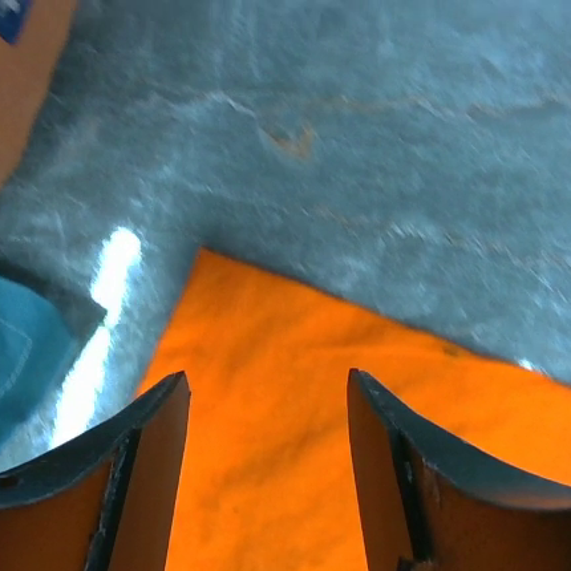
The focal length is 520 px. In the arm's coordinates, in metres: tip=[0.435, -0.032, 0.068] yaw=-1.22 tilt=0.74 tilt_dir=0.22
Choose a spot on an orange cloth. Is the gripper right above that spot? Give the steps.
Orange cloth: pixel (266, 561)
Where the gripper would land: (251, 347)
Offset right in the picture ≈ 0.006 m
Offset up in the picture ≈ -0.094 m
Picture right, in the arm's axes = (cos(yaw), sin(yaw)) = (cos(-1.22), sin(-1.22)) = (0.344, -0.939)
Picture up, in the arm's axes = (-sin(yaw), cos(yaw)) = (0.939, 0.344)
Move = offset right · picture right + offset up · picture up = 0.006 · (0.344, -0.939) + (-0.094) · (0.939, 0.344) = (-0.086, -0.038) m
Target = tip + move = (0.435, -0.032) + (-0.086, -0.038) = (0.349, -0.070) m
Length of the move = √((-0.086)² + (-0.038)²) = 0.094 m
Lined up (within 0.02 m)? 0.094 ≥ 0.02, so no
